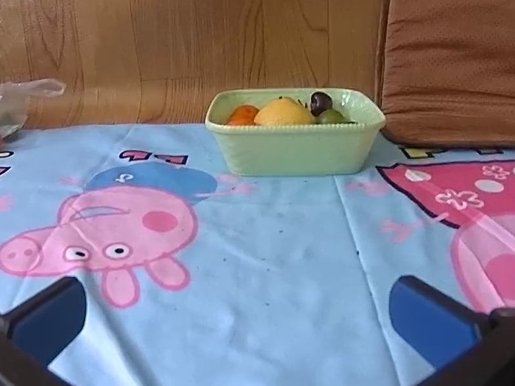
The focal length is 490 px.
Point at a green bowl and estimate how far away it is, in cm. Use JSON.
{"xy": [294, 154], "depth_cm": 43.6}
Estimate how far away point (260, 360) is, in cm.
24.5
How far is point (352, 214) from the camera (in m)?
0.378
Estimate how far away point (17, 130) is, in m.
0.626
